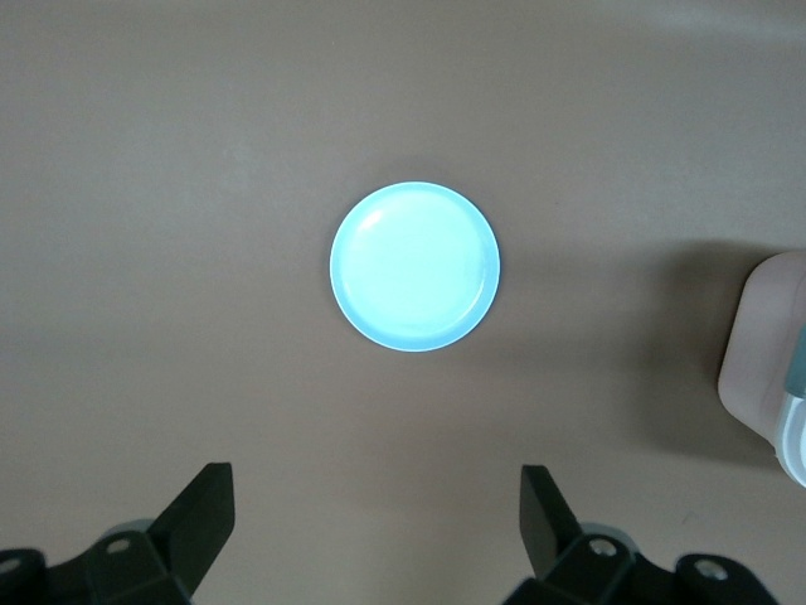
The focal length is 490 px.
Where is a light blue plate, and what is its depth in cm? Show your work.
Location: (417, 266)
Endpoints: (354, 327), (475, 206)
Size in pixels = sqrt((475 - 354)^2 + (327 - 206)^2) = 171 px
Physical size: about 18.8 cm
Depth = focal length * physical size / size in pixels = 490 * 18.8 / 171 = 53.9 cm
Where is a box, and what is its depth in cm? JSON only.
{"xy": [768, 366], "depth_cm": 47.0}
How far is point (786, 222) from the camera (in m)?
0.54
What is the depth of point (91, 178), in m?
0.54
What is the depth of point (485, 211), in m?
0.54
